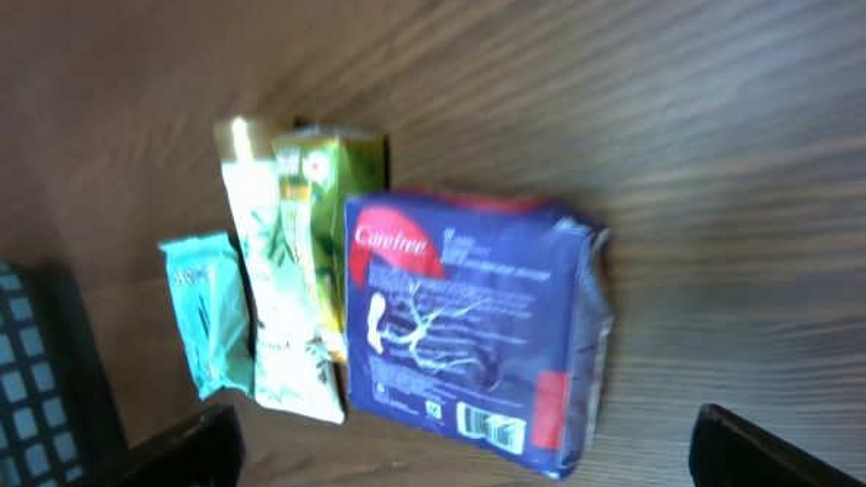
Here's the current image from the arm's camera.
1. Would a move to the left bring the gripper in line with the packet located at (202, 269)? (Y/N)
Y.
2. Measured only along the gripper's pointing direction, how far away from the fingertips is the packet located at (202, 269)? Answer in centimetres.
Close to 24.5 centimetres.
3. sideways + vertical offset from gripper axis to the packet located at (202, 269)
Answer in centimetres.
You'd move 19.8 centimetres to the left and 8.6 centimetres down.
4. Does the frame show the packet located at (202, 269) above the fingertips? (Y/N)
Y.
